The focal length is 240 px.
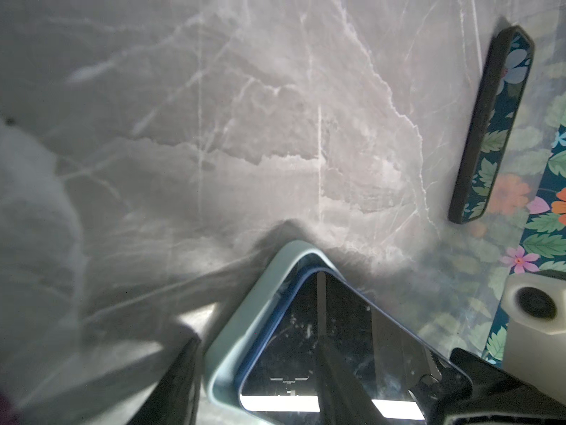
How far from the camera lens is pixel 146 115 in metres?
0.065

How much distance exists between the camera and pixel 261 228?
0.330 ft

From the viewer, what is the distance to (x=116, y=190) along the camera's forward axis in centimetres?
6.4

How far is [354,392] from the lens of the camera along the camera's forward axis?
0.222 ft

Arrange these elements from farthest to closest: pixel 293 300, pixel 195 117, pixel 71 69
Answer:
1. pixel 293 300
2. pixel 195 117
3. pixel 71 69

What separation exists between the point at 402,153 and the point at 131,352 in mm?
172

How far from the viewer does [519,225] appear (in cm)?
50.0

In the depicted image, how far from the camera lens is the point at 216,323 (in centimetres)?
9.7

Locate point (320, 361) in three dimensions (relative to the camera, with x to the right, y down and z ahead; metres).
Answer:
(0.013, 0.051, 0.088)

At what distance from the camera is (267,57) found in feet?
0.279

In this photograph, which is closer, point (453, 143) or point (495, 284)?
point (453, 143)

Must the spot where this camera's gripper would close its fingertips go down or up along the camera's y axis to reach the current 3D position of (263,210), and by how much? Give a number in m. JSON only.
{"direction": "up", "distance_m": 0.052}

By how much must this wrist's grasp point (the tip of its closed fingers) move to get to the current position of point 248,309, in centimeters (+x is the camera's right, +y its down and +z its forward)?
(-0.5, -1.4, 0.4)

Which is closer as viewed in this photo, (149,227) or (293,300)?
(149,227)

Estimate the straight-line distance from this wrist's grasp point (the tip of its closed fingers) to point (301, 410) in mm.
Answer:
43

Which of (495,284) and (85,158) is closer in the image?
(85,158)

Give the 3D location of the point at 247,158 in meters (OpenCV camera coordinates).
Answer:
(-0.014, -0.019, 0.089)

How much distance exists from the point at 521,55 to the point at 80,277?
32.1 cm

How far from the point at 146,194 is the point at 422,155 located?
18.0 cm

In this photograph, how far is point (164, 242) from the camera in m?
0.076

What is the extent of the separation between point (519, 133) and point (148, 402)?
45.3cm

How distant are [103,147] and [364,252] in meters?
0.148

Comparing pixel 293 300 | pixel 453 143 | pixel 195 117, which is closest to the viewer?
pixel 195 117

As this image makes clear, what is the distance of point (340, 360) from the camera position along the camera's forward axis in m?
0.080

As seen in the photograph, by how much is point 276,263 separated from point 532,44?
11.17 inches

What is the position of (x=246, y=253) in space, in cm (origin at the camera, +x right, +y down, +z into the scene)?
(-1.6, 1.6, 9.9)

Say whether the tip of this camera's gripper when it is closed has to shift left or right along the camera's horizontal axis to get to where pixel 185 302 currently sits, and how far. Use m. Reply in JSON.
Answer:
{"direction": "left", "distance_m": 0.027}
